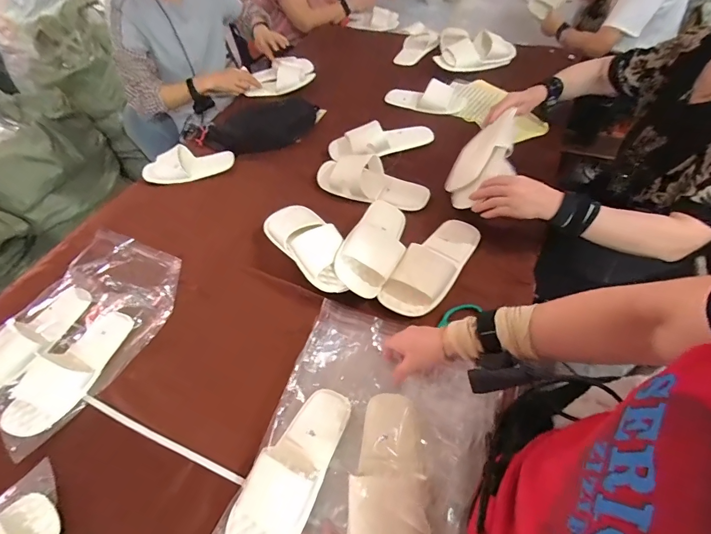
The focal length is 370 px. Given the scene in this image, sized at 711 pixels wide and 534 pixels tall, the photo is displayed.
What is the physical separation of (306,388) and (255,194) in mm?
559

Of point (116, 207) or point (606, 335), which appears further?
point (116, 207)

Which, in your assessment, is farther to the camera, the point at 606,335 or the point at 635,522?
the point at 606,335

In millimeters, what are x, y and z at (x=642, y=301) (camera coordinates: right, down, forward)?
(283, 34, 365)

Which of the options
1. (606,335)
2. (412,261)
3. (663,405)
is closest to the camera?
(663,405)

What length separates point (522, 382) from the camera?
1.396 feet

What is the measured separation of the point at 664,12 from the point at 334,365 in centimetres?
159.2

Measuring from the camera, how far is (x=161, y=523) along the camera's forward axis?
50.5 centimetres

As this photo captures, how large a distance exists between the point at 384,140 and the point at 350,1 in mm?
1110

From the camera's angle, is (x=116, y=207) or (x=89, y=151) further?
(x=89, y=151)

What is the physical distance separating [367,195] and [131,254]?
0.515m

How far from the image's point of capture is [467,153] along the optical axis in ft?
2.734

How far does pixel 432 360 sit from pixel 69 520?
0.530 metres

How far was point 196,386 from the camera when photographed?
64.5cm

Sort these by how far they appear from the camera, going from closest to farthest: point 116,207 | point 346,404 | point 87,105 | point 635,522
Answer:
point 635,522, point 346,404, point 116,207, point 87,105

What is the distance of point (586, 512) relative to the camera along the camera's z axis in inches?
9.29

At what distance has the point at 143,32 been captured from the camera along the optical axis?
1.127m

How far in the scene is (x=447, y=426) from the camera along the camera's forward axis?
1.705 ft

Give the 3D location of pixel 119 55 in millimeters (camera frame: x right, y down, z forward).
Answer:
(-692, -618, 1087)

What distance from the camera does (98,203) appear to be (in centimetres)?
161.5

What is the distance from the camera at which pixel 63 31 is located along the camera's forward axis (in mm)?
2033

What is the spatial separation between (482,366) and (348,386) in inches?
8.88

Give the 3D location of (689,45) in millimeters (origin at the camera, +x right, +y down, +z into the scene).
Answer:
(724, -480, 806)
